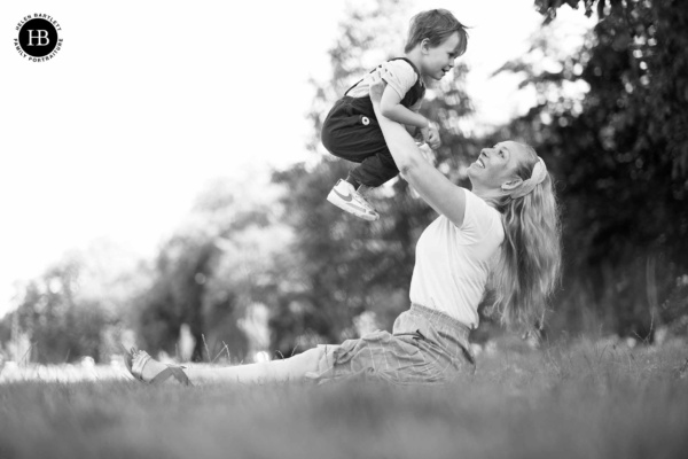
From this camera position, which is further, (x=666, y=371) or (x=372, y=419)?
(x=666, y=371)

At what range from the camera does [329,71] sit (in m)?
24.9

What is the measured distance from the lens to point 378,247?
2445cm

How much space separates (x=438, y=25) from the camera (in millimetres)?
4691

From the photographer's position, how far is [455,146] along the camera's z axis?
903 inches

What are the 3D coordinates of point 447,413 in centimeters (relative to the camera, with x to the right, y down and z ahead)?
(33, 58, 274)

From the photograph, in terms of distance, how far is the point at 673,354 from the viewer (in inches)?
219

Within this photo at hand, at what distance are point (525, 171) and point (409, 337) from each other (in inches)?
42.2

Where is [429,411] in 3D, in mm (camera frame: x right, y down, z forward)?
(275, 585, 2799)

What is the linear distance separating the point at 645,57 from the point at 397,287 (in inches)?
553

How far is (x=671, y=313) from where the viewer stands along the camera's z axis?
46.9 ft

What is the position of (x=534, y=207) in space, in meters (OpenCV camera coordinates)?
(0.99, -0.12, 4.52)

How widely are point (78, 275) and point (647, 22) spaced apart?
169 ft

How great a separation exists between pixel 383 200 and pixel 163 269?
2980cm

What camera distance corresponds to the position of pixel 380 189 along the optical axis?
23.8m

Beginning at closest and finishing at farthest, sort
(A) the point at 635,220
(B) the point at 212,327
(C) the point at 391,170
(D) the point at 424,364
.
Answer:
1. (D) the point at 424,364
2. (C) the point at 391,170
3. (A) the point at 635,220
4. (B) the point at 212,327

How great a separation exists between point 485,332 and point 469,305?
18.9 metres

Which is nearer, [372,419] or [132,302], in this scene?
[372,419]

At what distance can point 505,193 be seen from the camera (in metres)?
4.51

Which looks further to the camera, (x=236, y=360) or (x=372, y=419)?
(x=236, y=360)

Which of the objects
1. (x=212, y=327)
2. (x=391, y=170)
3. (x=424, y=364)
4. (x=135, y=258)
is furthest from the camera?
(x=135, y=258)

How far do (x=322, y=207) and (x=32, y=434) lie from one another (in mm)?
22883

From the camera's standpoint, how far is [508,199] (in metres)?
4.56
